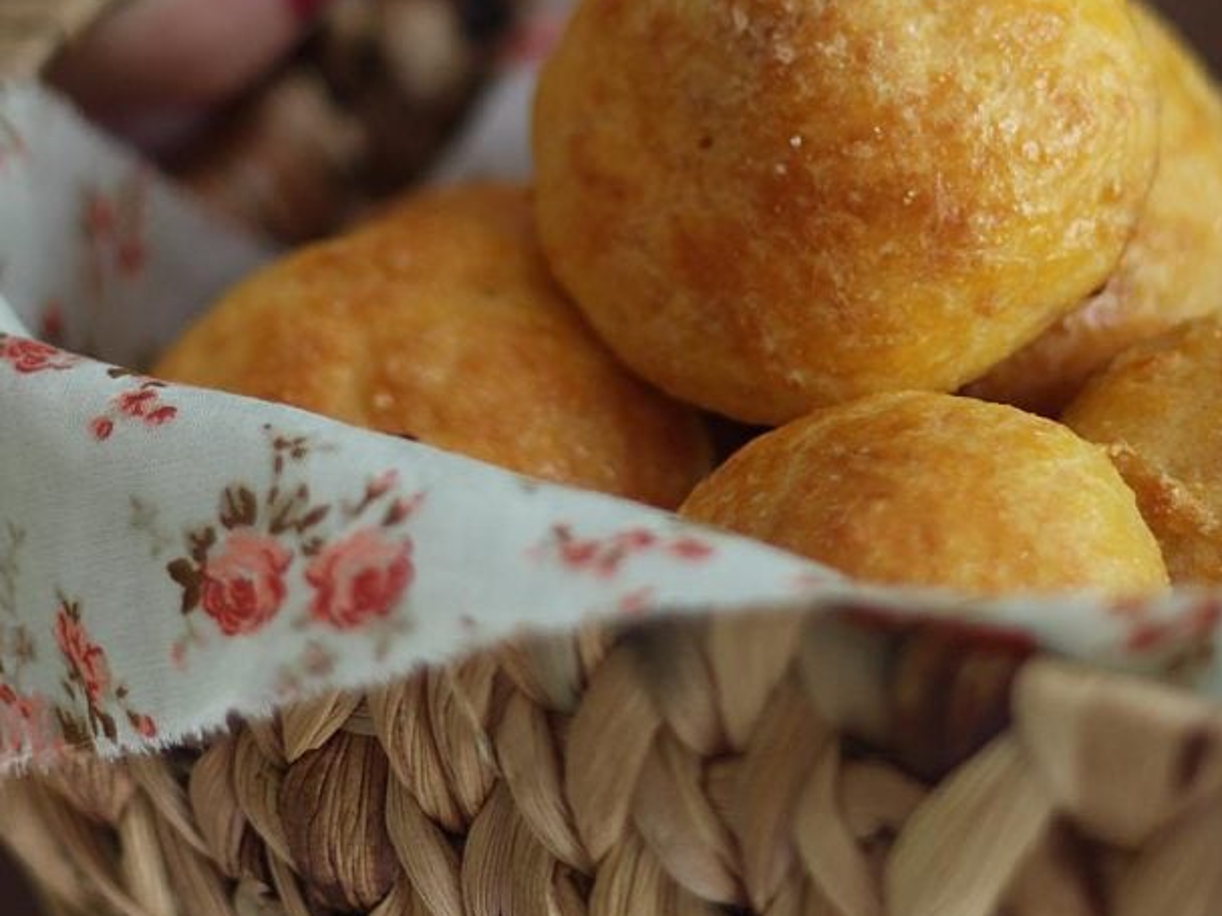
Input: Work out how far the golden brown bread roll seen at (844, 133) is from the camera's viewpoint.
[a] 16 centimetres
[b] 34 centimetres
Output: b
